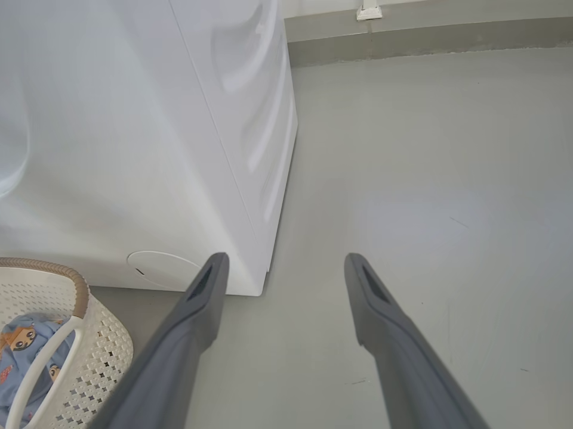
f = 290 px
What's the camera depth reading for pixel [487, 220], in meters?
0.420
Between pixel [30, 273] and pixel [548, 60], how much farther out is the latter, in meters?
0.304
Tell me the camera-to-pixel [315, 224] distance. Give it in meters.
0.467
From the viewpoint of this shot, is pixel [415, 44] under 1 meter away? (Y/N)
Y.
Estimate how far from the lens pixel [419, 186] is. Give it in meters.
0.482
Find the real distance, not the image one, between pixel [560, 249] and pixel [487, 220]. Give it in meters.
0.088
